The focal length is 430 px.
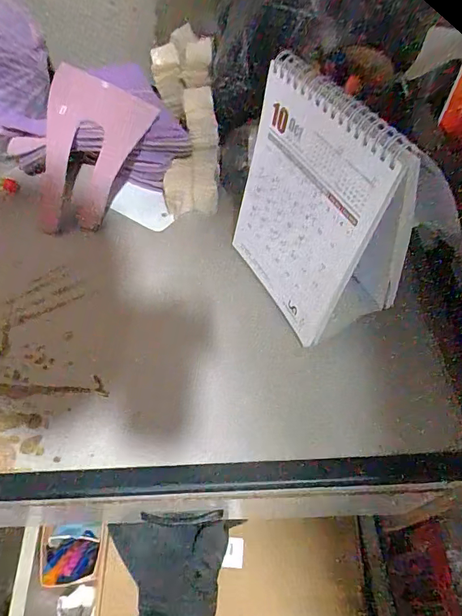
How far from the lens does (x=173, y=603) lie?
0.442 metres

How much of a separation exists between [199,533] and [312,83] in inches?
17.59

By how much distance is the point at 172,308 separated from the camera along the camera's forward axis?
0.422 meters

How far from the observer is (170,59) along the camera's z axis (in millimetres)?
522

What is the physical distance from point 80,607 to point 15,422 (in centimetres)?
39.3

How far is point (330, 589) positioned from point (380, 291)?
36.1cm

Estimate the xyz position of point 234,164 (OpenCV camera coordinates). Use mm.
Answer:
(4, -161, 481)

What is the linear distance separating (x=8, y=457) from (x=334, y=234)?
1.001 feet

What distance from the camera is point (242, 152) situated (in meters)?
0.476

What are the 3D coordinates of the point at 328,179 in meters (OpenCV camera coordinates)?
(0.070, -0.092, 0.305)

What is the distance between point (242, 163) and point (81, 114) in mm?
181

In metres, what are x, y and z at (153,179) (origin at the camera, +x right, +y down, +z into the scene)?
(-0.091, -0.151, 0.501)

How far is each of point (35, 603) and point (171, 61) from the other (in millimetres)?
727

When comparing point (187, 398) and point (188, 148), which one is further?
point (188, 148)

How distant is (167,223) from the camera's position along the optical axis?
0.483m

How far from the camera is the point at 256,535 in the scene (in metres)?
0.512

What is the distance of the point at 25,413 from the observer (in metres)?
0.355

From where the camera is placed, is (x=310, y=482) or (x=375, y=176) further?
(x=310, y=482)

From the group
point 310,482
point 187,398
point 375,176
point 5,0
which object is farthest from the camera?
point 5,0

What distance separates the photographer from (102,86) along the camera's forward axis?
0.457 meters

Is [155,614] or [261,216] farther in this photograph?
[155,614]

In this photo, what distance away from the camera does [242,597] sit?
1.575 feet

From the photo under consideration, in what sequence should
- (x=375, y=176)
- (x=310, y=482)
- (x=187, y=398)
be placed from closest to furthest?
(x=375, y=176)
(x=310, y=482)
(x=187, y=398)
